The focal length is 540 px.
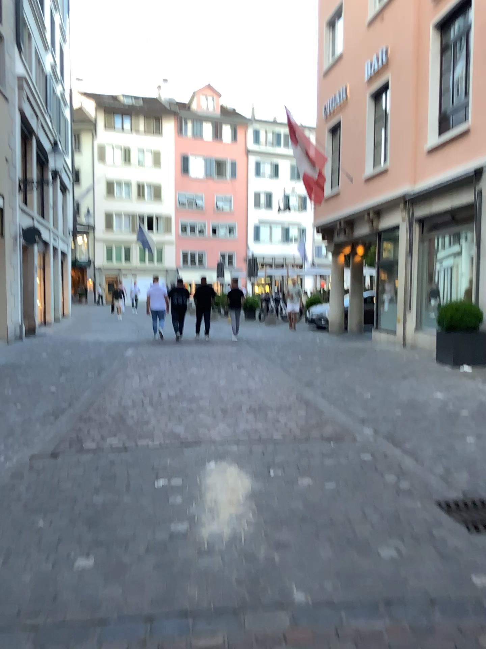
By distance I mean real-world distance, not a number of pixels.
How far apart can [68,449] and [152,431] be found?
26.0 inches

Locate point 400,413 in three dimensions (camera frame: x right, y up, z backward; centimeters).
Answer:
(140, -85, -475)

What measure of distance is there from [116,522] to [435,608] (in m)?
1.63

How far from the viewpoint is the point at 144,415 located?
4656 millimetres

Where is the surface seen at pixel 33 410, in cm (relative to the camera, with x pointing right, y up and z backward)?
(-188, -84, -484)

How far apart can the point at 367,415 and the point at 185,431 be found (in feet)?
5.26

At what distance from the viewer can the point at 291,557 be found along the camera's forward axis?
252 cm

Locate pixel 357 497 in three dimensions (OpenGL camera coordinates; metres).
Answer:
(0.70, -1.09, -3.27)

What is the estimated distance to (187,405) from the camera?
4.93 metres

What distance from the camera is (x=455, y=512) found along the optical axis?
296 centimetres

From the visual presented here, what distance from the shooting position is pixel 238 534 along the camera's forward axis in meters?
2.75

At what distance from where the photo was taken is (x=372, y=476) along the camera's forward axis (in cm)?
350

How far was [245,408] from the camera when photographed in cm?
487

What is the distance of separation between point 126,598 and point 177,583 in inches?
8.4

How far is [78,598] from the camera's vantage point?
7.23 feet

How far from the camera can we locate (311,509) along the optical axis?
3125mm

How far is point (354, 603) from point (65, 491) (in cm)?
183

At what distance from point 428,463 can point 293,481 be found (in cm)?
96
